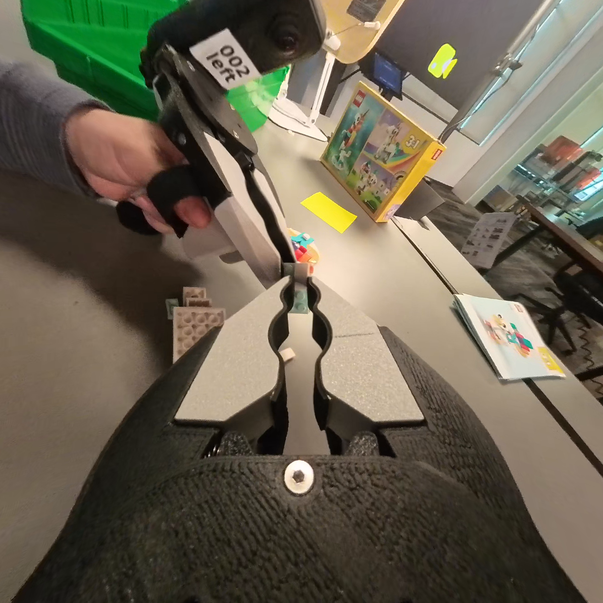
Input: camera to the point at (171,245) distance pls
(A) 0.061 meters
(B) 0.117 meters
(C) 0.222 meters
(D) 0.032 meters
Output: C
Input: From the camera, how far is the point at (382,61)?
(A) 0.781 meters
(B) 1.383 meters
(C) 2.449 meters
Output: B
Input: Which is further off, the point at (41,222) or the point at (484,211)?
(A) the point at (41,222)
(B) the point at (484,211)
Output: B
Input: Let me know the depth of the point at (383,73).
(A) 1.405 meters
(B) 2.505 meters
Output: A
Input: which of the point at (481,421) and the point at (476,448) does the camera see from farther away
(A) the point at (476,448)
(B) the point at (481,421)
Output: B
